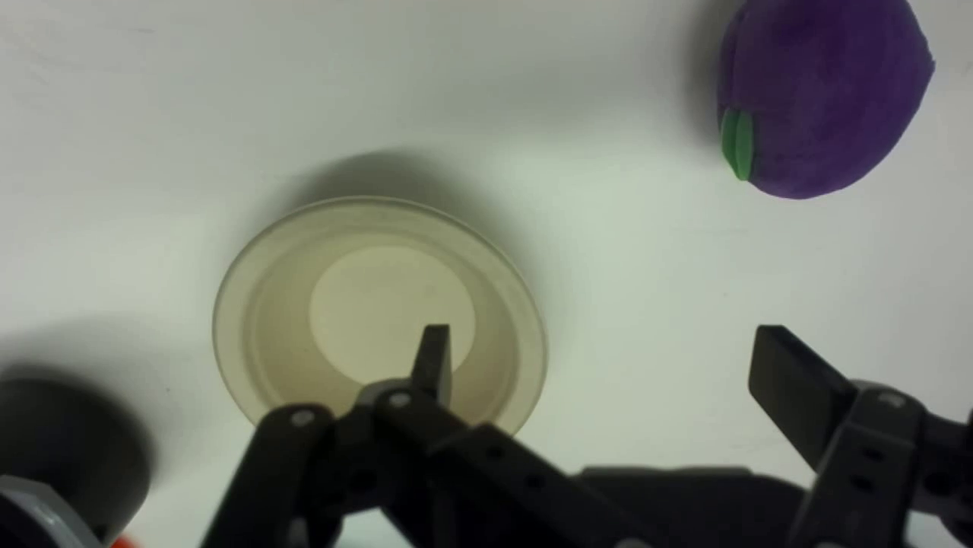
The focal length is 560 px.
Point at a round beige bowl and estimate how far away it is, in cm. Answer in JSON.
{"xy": [366, 267], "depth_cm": 28.5}
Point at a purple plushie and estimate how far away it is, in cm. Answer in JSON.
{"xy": [825, 59], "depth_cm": 18.2}
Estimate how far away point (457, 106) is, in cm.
25.2
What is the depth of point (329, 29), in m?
0.238
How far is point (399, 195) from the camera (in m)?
0.270
